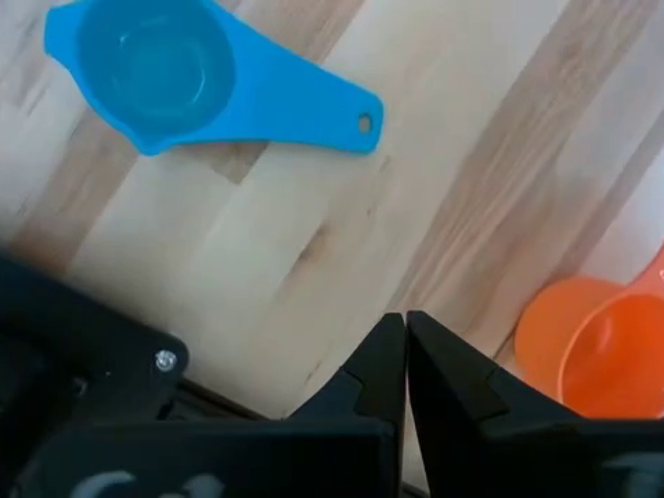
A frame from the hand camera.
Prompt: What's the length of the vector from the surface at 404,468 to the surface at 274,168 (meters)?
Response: 0.195 meters

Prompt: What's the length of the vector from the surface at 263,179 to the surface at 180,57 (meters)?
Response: 0.063 meters

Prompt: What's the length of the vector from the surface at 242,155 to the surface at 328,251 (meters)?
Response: 0.064 meters

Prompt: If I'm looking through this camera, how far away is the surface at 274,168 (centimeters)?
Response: 22.1 centimeters

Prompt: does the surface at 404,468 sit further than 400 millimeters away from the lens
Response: no

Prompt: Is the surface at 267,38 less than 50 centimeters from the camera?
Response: yes

